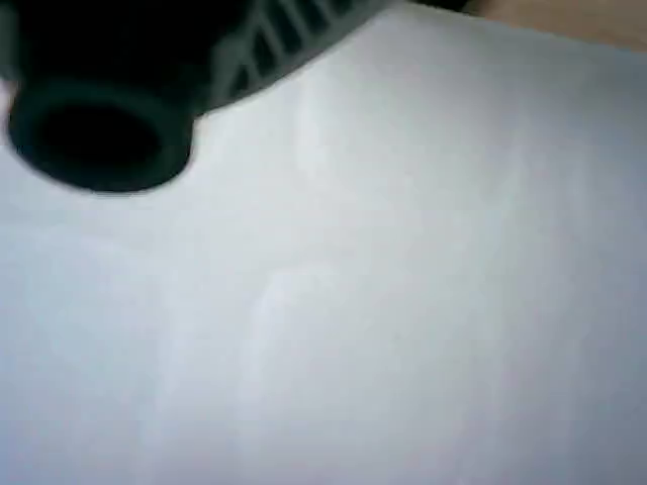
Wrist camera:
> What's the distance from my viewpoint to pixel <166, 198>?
The depth is 22.3 centimetres.
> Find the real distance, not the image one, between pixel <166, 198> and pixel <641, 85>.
I'd say 22.9 centimetres.
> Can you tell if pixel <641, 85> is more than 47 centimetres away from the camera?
no
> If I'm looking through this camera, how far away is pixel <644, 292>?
Close to 24.2 centimetres.
